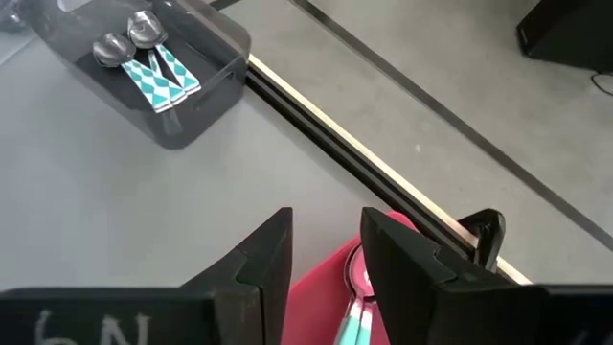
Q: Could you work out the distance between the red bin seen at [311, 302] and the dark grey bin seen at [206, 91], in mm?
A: Best guess: 221mm.
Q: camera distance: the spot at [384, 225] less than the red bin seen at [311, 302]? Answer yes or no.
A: Yes
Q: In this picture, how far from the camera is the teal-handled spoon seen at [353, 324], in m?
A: Looks like 0.260m.
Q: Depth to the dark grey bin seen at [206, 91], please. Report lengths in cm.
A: Around 29.3cm.
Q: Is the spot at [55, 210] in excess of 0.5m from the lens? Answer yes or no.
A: No
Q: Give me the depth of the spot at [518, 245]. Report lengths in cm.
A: I'd estimate 130.8cm.
